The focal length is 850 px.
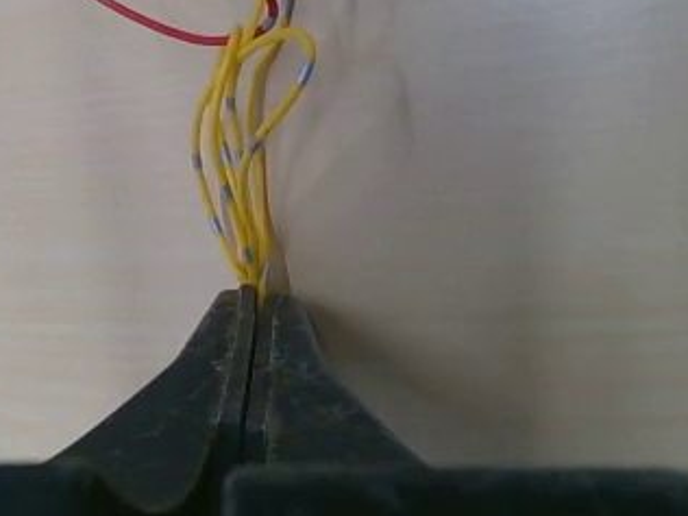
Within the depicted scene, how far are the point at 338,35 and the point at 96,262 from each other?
0.216 ft

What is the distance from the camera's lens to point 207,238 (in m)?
0.154

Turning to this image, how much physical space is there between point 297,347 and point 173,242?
52mm

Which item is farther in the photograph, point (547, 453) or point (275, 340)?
point (547, 453)

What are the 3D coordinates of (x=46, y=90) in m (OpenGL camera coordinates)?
(-0.058, 0.032, -0.160)

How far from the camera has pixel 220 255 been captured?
0.153 m

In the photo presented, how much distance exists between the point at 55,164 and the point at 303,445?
103mm

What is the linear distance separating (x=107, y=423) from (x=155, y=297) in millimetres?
73

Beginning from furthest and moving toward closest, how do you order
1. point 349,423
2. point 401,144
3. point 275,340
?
point 401,144, point 275,340, point 349,423

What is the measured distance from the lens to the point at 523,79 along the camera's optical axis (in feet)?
0.419

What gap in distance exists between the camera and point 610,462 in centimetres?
13.5

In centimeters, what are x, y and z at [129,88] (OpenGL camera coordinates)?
(-4.0, 3.1, -15.3)

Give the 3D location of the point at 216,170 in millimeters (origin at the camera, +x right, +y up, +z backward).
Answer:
(-22, 15, -145)

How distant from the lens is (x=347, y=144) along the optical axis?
140 millimetres

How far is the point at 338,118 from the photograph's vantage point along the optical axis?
0.459 ft

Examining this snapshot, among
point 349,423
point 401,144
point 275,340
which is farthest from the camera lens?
point 401,144

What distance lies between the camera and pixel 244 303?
0.445ft

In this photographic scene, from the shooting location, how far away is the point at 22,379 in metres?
0.177

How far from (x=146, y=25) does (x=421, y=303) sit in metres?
0.069

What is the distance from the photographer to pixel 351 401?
0.096 metres

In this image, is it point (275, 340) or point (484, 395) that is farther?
point (484, 395)

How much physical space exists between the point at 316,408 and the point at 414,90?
61 millimetres
